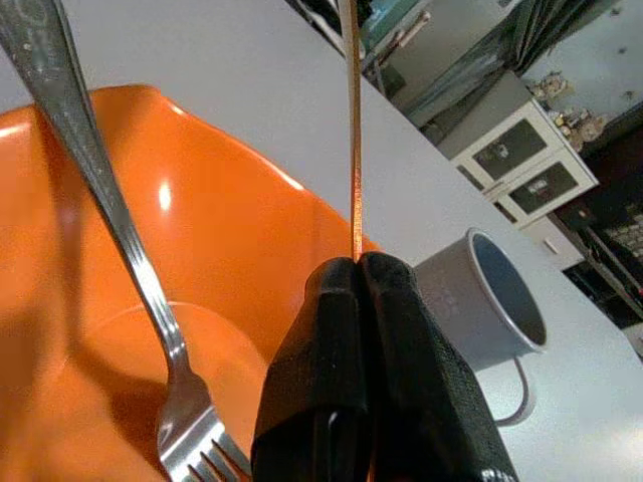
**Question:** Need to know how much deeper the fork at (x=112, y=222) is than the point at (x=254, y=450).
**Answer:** 46 mm

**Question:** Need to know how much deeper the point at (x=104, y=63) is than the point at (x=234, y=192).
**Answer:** 50 mm

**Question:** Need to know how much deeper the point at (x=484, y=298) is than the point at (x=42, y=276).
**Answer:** 104 mm

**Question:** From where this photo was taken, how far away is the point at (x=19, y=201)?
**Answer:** 113 mm

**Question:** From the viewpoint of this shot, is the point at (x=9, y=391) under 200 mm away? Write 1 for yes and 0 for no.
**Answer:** 1

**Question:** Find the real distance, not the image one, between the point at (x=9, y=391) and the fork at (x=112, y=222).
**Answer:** 56 mm

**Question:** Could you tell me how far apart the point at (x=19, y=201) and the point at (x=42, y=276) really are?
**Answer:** 24 mm

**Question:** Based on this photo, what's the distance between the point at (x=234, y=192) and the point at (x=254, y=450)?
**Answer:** 124 mm

